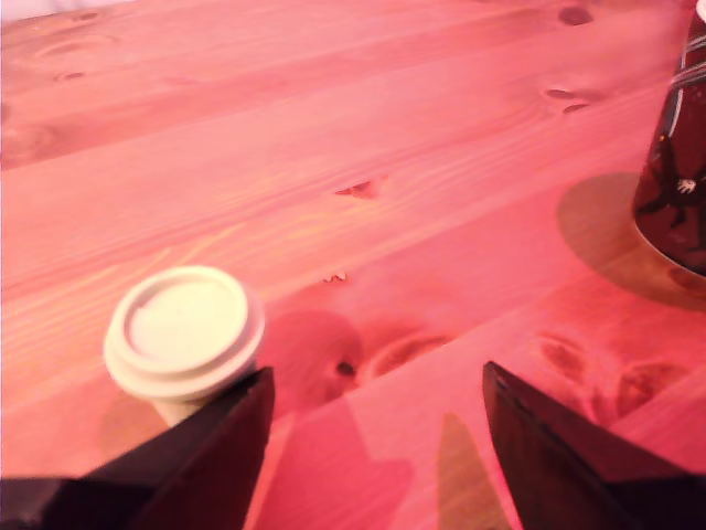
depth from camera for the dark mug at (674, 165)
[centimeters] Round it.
18 centimeters
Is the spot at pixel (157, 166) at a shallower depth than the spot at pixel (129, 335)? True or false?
False
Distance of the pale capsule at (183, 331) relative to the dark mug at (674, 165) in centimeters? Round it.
17 centimeters
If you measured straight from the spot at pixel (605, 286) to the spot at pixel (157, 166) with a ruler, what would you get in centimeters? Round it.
20 centimeters
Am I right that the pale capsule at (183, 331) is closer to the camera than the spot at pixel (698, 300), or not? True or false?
True
